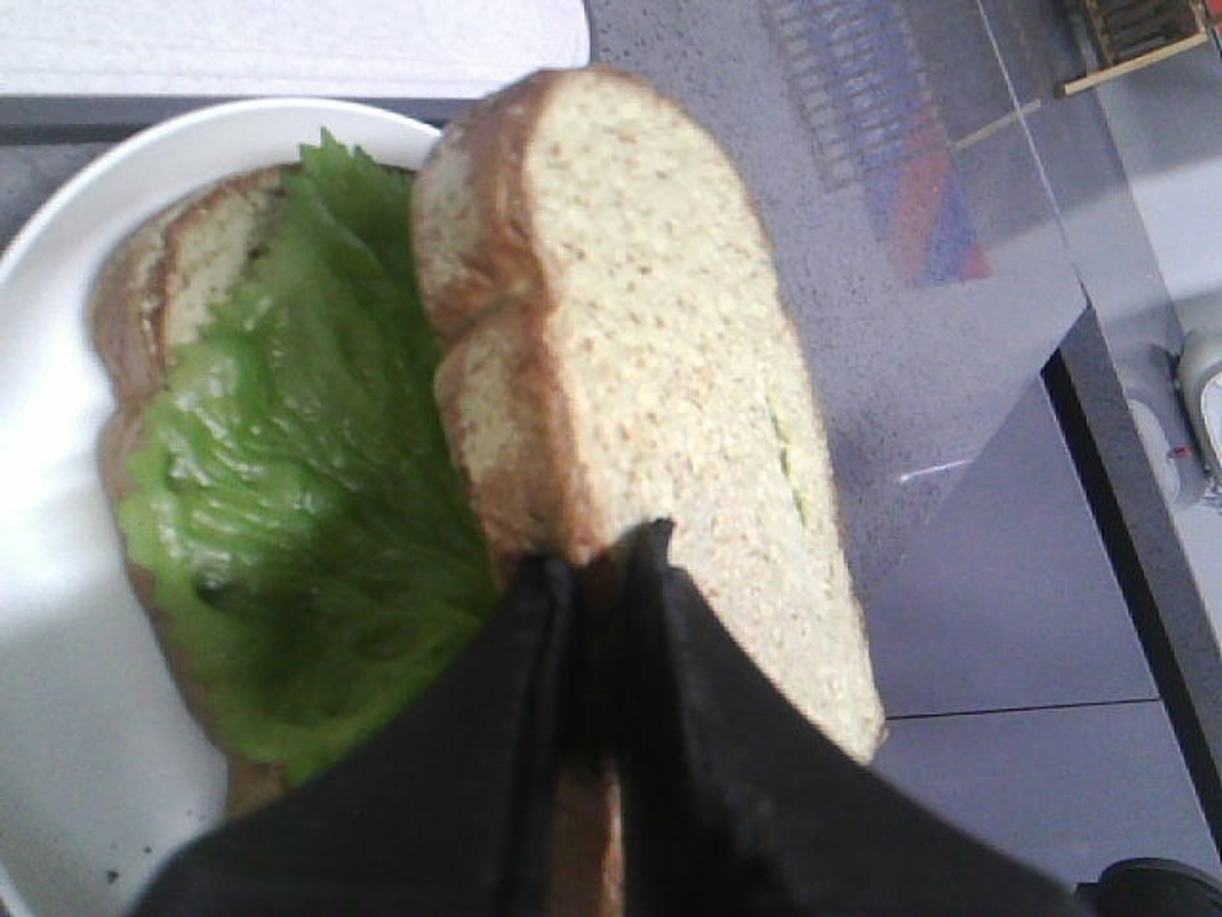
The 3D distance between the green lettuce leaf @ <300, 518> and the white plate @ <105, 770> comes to 1.8 inches.
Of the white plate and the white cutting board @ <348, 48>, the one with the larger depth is the white cutting board.
